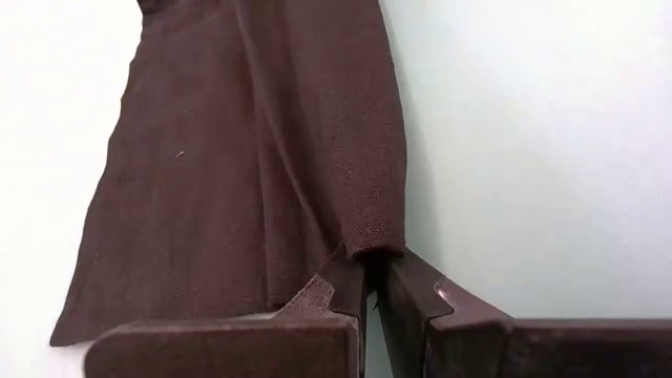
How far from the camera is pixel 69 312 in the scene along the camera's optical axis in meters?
0.150

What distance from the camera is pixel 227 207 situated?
0.144m

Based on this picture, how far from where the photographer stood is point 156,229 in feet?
0.495

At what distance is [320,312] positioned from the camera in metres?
0.060

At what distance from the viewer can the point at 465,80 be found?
131mm

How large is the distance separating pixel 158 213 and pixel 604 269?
6.65 inches

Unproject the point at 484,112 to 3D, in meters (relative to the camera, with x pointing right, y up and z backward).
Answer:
(0.053, 0.029, -0.124)

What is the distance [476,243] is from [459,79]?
65 mm

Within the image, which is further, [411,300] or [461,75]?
[461,75]

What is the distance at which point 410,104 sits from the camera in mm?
135

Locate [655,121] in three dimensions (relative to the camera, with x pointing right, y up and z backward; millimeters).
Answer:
(100, 22, -106)

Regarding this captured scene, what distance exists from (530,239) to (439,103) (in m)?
0.059

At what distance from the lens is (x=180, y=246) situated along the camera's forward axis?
144 millimetres

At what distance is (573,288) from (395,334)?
5.7 centimetres

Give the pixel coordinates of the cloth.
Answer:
[357, 227]

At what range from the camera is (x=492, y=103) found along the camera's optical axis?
12.4 cm

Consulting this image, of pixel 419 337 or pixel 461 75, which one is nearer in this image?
pixel 419 337
